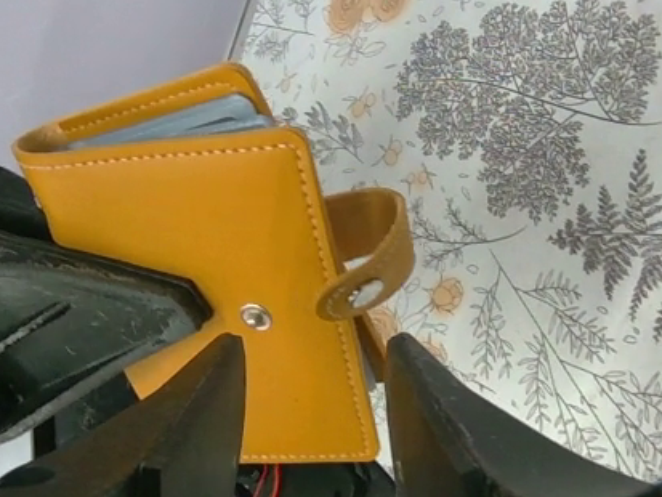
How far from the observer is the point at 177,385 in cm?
11.0

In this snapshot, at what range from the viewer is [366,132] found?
42.1 centimetres

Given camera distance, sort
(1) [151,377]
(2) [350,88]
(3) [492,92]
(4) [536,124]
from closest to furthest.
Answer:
1. (1) [151,377]
2. (4) [536,124]
3. (3) [492,92]
4. (2) [350,88]

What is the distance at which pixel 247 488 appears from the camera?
1.476ft

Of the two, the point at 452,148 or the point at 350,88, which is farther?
the point at 350,88

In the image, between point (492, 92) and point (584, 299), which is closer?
point (584, 299)

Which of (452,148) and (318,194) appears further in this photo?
(452,148)

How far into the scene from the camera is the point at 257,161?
153 mm

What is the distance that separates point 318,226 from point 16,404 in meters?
0.112

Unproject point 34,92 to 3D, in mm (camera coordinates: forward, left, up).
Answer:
(583, 251, 132)

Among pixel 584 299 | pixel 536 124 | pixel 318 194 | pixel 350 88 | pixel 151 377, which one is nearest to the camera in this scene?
pixel 318 194

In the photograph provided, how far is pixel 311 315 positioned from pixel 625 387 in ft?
0.533

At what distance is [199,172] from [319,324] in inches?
1.90

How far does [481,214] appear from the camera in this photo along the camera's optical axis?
34.3 centimetres

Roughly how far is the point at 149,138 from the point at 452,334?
0.719ft

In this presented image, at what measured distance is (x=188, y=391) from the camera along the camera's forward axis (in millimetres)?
105

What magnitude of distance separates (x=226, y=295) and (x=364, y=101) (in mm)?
272

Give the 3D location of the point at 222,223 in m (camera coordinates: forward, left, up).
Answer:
(0.164, 0.026, 0.006)

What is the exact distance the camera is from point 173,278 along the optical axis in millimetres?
177

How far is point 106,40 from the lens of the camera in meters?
0.596

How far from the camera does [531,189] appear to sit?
12.70 inches

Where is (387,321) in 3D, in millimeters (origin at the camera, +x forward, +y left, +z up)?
(383, -31, -40)
